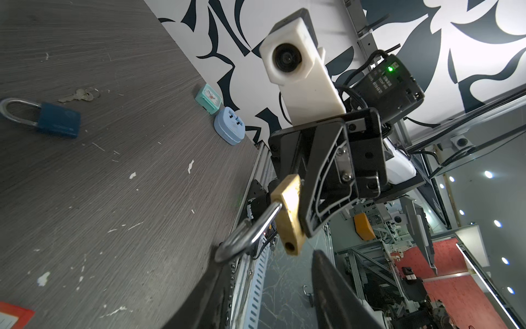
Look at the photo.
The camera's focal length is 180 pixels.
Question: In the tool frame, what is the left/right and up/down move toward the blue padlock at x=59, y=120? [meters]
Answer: 0.260 metres left; 0.023 metres up

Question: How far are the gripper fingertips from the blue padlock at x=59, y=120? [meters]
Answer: about 0.310 metres

